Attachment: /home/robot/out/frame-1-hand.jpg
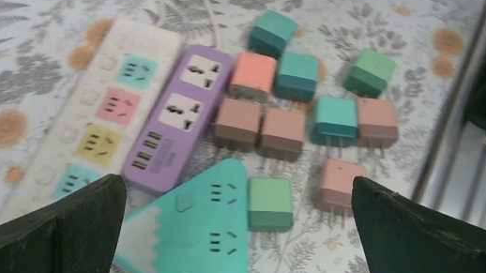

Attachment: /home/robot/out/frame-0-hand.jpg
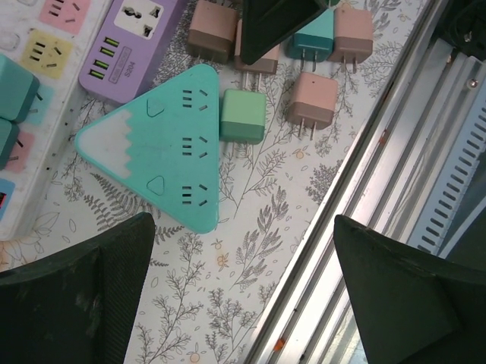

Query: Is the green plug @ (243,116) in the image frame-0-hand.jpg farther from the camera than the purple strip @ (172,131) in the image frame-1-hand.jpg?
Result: nope
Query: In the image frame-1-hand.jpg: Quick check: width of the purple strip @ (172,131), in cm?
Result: ~5.3cm
